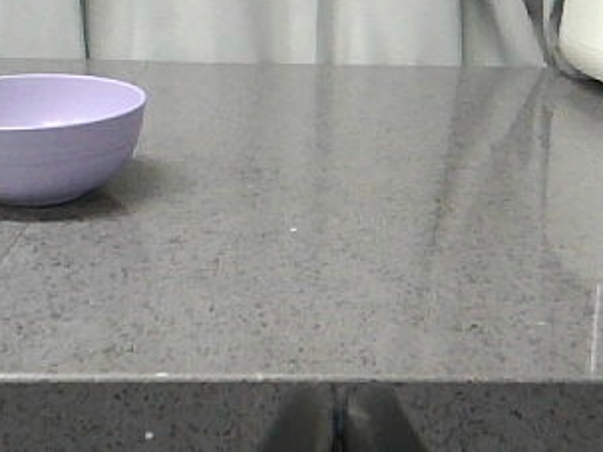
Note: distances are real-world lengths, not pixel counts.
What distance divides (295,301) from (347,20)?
0.59 meters

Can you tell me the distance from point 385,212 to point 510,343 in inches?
6.78

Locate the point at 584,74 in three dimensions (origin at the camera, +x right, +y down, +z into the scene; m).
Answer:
(0.274, -0.147, 0.949)

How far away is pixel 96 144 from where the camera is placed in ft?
1.83

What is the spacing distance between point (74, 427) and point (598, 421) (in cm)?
21.8

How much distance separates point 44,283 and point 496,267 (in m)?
0.23

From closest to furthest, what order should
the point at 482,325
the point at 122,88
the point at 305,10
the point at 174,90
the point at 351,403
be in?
the point at 351,403
the point at 482,325
the point at 122,88
the point at 174,90
the point at 305,10

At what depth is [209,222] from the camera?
0.57m

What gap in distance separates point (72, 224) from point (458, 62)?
54.9 cm

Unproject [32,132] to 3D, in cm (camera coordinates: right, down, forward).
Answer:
(-14.3, -5.0, 53.5)

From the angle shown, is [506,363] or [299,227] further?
[299,227]

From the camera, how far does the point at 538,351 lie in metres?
0.43

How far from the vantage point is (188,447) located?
41.6cm

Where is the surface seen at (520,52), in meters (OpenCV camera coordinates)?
(0.224, -0.178, 1.003)

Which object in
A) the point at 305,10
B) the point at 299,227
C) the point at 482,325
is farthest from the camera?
the point at 305,10

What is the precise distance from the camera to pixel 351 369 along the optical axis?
41.2 centimetres

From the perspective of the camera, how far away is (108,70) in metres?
0.95

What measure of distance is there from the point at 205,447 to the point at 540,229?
0.25 m

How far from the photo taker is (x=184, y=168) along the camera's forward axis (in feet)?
2.17

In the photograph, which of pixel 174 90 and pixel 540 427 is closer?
pixel 540 427

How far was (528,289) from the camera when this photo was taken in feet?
1.59

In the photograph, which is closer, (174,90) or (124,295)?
(124,295)

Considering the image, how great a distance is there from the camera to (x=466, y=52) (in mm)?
1010
